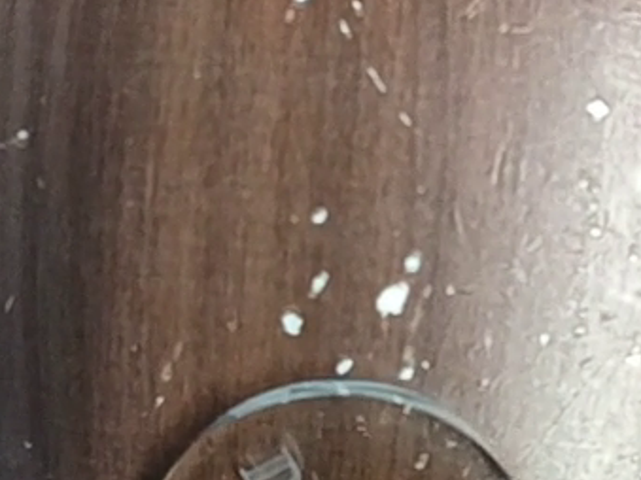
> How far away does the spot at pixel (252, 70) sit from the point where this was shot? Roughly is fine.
0.10 m
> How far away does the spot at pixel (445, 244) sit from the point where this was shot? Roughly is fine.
0.09 m
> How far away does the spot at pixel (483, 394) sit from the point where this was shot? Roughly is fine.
0.09 m
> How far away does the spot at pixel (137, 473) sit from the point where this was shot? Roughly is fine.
0.10 m
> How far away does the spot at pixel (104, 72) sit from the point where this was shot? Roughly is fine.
0.10 m
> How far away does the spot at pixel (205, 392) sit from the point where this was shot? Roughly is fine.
0.10 m
